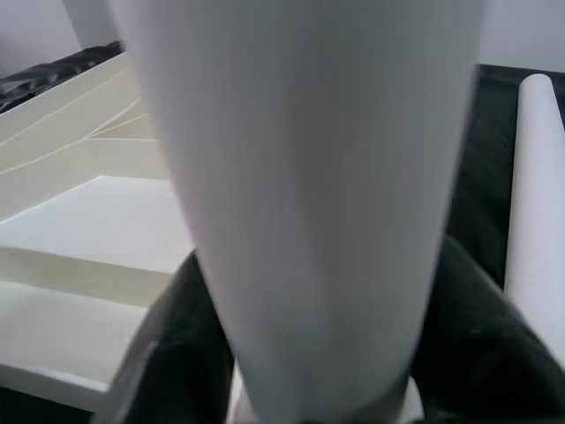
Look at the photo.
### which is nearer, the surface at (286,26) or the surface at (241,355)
The surface at (286,26).

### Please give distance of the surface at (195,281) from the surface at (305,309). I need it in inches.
1 inch.

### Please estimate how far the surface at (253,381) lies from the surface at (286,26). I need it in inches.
2 inches.

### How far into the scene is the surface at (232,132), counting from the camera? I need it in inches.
2 inches.

